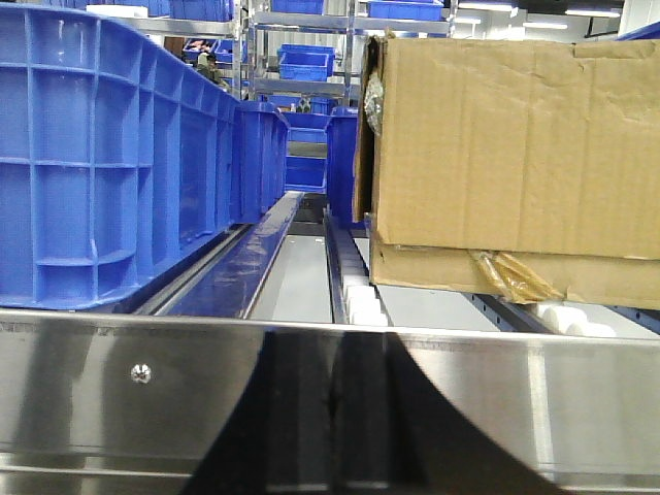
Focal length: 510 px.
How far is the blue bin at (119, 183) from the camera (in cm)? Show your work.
True size: about 15.8 cm
Endpoints: (119, 22), (119, 299)
Apparent size = 299 - 22 = 277 px
Depth = focal length * true size / apparent size = 510 * 15.8 / 277 = 29.1 cm
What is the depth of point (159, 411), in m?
0.234
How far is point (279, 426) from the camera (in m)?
0.081
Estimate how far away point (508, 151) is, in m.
0.380
